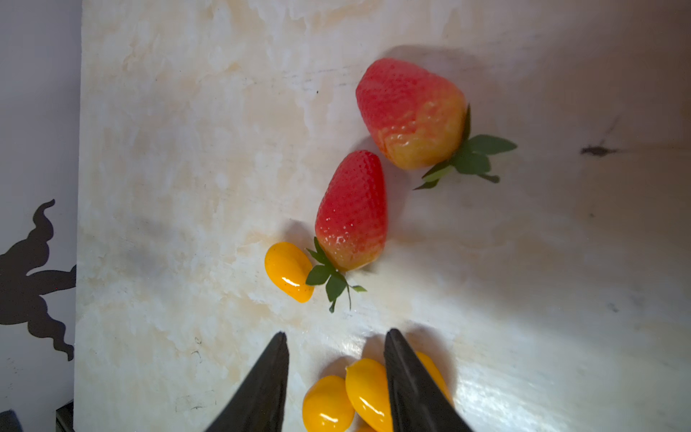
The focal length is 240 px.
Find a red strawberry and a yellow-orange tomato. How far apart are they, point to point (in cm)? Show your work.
Red strawberry: at (351, 225), depth: about 12.3 cm
Yellow-orange tomato: at (286, 261), depth: about 15.1 cm
Offset in the image plane: about 4.5 cm
Depth offset = 15.1 - 12.3 = 2.8 cm
Distance = sqrt(offset in the image plane^2 + depth offset^2) = sqrt(4.5^2 + 2.8^2) = 5.3 cm
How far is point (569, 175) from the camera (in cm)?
10.5
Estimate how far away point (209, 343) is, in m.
0.217
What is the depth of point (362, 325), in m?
0.149
